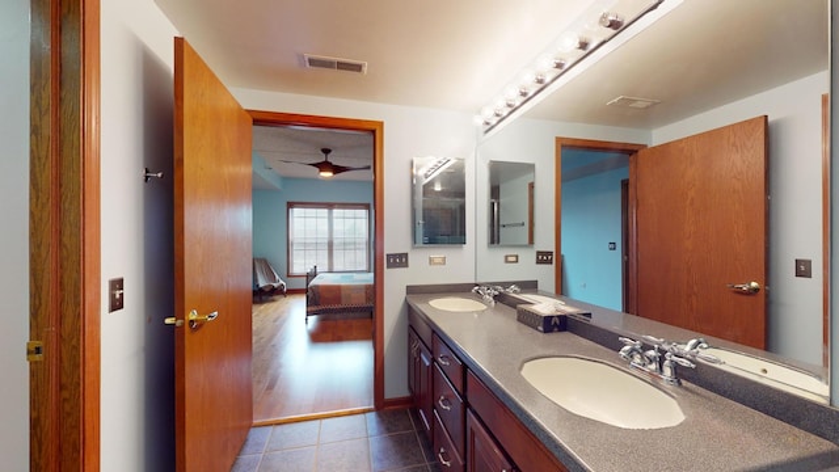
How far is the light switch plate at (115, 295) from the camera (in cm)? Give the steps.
Edge pixels: (116, 277), (116, 311)
Physical span ~ 12.0 cm
Apparent span = 311 - 277 = 34 px
Focal length ~ 300 px
Distance = focal length * physical span / apparent span = 300 * 12.0 / 34 = 105.9 cm
